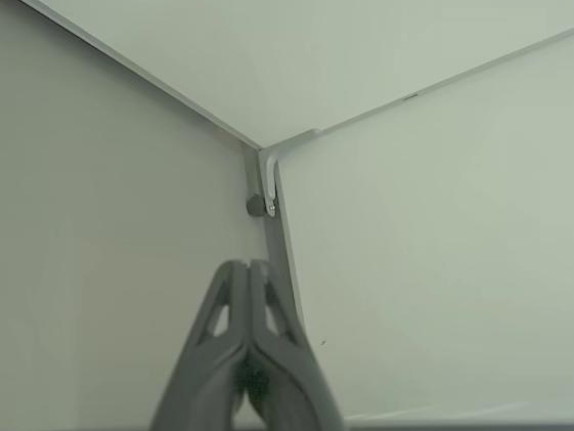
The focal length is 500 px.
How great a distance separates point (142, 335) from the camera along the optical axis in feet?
2.593

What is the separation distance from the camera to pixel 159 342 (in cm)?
81.1

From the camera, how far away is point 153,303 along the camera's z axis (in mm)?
822

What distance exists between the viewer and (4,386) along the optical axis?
1.907 feet
